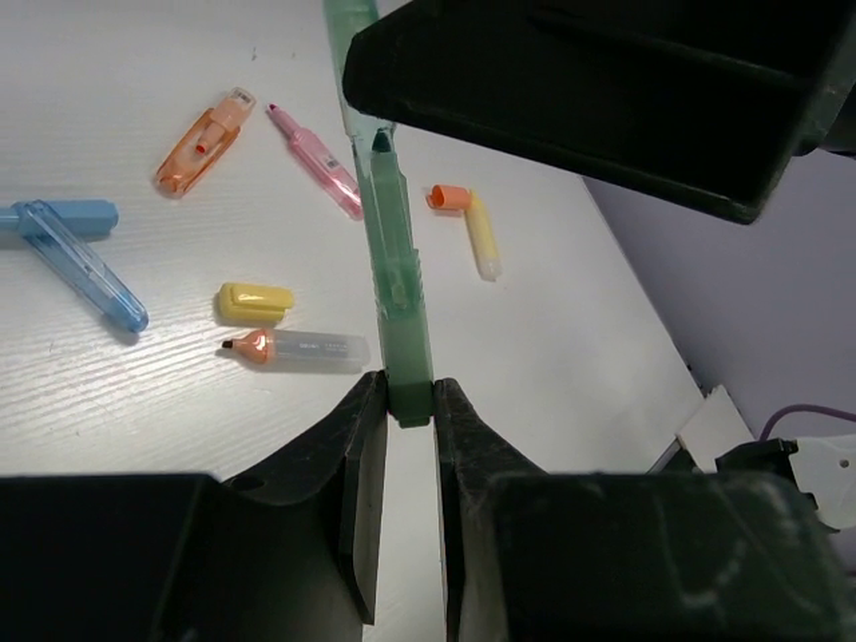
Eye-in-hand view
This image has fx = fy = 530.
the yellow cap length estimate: 4.5 cm
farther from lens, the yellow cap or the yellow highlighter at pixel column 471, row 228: The yellow highlighter
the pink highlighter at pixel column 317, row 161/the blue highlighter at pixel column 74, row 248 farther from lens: The pink highlighter
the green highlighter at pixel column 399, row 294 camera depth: 13.0 cm
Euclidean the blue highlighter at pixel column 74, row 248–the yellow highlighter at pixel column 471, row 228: 34.8 cm
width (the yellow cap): 2.2 cm
